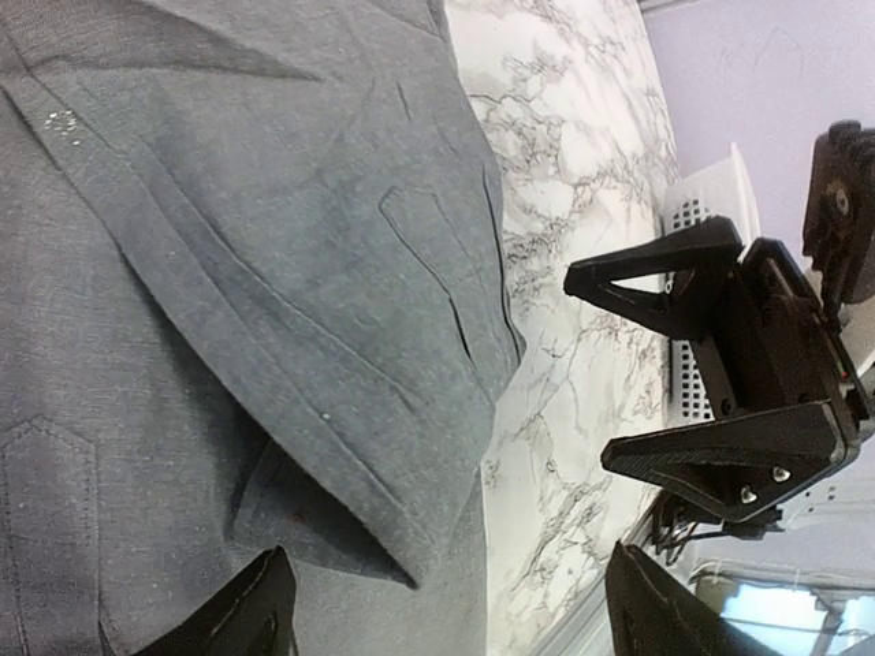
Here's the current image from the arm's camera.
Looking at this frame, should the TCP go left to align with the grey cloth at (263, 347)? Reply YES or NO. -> YES
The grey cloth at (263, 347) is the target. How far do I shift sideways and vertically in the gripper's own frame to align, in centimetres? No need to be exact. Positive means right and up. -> (-4, 4)
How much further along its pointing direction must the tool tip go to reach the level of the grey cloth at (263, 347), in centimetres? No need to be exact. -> 3
